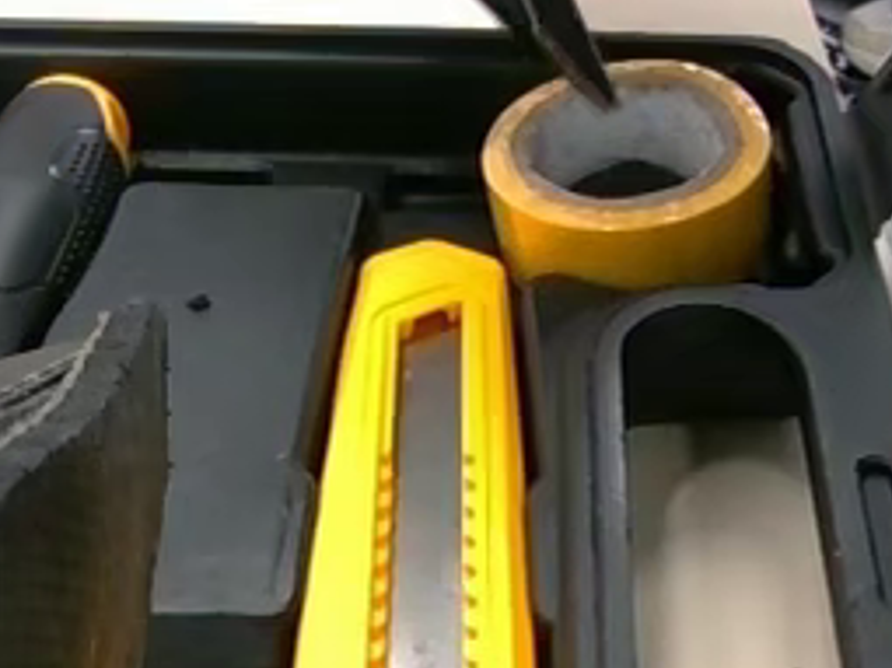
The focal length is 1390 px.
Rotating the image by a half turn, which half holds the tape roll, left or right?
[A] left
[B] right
[A] left
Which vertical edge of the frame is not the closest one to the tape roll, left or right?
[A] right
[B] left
[B] left
